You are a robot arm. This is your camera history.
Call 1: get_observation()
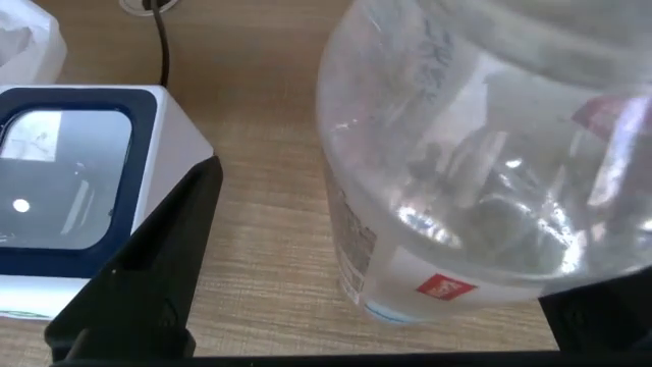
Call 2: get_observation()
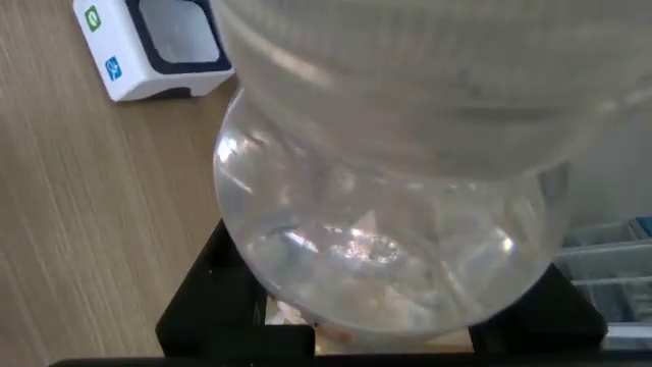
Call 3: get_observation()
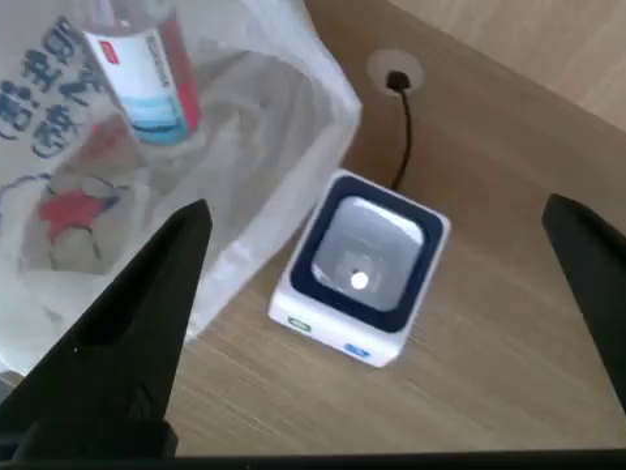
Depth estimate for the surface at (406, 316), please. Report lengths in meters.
0.22 meters

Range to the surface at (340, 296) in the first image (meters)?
0.18 meters

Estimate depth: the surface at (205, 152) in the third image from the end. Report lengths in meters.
0.20 meters

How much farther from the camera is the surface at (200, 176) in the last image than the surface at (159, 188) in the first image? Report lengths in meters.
0.16 meters

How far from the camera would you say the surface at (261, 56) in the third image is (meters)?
0.34 meters

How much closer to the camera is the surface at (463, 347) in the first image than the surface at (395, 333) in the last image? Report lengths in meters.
0.05 meters

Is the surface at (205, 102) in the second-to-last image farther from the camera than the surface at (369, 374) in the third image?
yes

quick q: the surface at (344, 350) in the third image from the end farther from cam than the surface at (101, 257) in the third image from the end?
yes

